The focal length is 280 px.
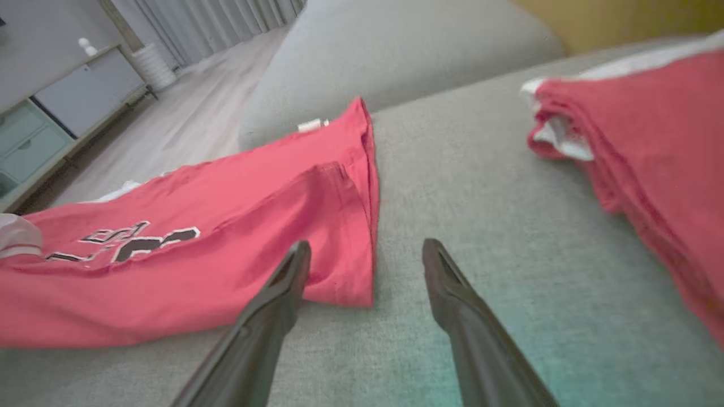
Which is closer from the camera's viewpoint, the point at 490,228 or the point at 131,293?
the point at 490,228

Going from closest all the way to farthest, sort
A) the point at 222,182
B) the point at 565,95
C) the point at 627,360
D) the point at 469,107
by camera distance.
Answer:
the point at 627,360
the point at 565,95
the point at 469,107
the point at 222,182

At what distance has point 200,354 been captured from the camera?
0.15 metres

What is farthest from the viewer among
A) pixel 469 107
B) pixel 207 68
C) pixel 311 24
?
pixel 207 68

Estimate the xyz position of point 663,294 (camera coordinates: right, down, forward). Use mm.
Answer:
(118, 27, 104)

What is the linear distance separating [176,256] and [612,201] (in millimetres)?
254

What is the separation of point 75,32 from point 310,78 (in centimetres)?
310.3

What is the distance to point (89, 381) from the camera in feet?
0.51

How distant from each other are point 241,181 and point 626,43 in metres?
0.50

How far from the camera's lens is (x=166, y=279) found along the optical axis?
0.580ft

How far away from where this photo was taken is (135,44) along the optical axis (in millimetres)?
2462

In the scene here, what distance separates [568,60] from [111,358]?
0.45 m

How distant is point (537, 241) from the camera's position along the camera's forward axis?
0.13 m

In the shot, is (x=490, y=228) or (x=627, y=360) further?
(x=490, y=228)

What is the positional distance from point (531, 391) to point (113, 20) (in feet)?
11.94

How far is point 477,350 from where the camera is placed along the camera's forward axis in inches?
2.55

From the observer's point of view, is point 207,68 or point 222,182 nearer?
point 222,182

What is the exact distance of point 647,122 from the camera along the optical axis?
0.11m

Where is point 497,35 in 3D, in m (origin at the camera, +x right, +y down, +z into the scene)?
(0.193, -0.273, 0.393)

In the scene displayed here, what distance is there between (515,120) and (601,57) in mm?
155

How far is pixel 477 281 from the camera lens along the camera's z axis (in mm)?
129

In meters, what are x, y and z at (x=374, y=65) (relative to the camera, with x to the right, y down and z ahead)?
(0.017, -0.248, 0.430)

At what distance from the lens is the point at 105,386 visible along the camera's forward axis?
0.490 ft
